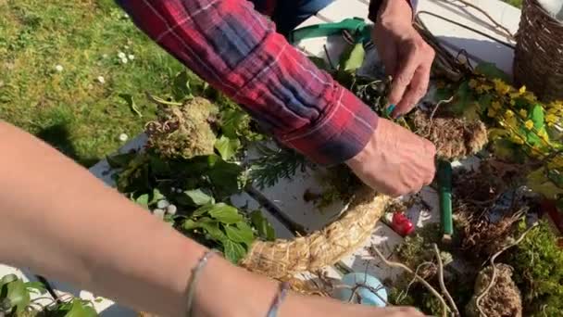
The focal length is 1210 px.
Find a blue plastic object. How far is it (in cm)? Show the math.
Position in the image: (362, 290)
Opposite edges: (337, 287), (386, 295)
Apparent size = sqrt((386 - 337)^2 + (295 - 287)^2) = 50 px
Real size ≈ 6.7 cm
Distance = focal length * real size / apparent size = 1210 * 6.7 / 50 = 162.1 cm
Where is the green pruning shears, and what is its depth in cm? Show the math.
Position in the image: (335, 29)
Opposite edges: (289, 34), (370, 31)
Apparent size = sqrt((370 - 289)^2 + (34 - 31)^2) = 81 px
Real size ≈ 13.8 cm
Distance = focal length * real size / apparent size = 1210 * 13.8 / 81 = 206.1 cm
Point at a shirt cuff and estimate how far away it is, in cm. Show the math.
Position in the image: (336, 132)
Opposite edges: (301, 152), (372, 111)
Apparent size = sqrt((372 - 301)^2 + (152 - 111)^2) = 82 px
Real size ≈ 10.8 cm
Distance = focal length * real size / apparent size = 1210 * 10.8 / 82 = 159.4 cm
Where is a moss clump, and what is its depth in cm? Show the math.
Position in the image: (183, 130)
Opposite edges: (147, 146), (218, 112)
Apparent size = sqrt((218 - 147)^2 + (146 - 112)^2) = 79 px
Real size ≈ 11.2 cm
Distance = focal length * real size / apparent size = 1210 * 11.2 / 79 = 171.5 cm
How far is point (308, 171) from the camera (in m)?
1.811
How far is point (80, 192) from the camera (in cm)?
119.3
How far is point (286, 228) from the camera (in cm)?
176.4
